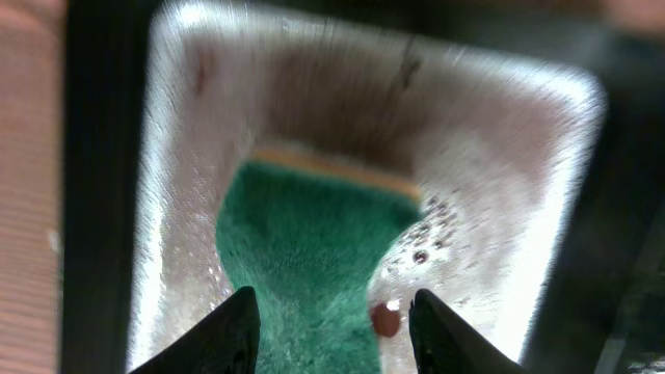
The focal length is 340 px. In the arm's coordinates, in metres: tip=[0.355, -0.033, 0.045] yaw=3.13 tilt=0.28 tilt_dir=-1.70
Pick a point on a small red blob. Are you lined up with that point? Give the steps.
Small red blob: at (383, 320)
Spot straight below the gripper: (329, 247)
Gap right in the picture ≈ 0.023 m
Gap up in the picture ≈ -0.033 m
Picture right, in the arm's axes = (cos(yaw), sin(yaw)) = (cos(3.13), sin(3.13)) = (-1.000, 0.012)
Picture up, in the arm's axes = (-sin(yaw), cos(yaw)) = (-0.012, -1.000)
Move = gap right · picture right + gap up · picture up = 0.023 · (-1.000, 0.012) + (-0.033) · (-0.012, -1.000) = (-0.023, 0.033) m
Target = tip + move = (0.355, -0.033) + (-0.023, 0.033) = (0.332, 0.000) m
Distance to move = √((-0.023)² + 0.033²) = 0.040 m
Lined up (within 0.02 m)? 0.040 ≥ 0.02, so no
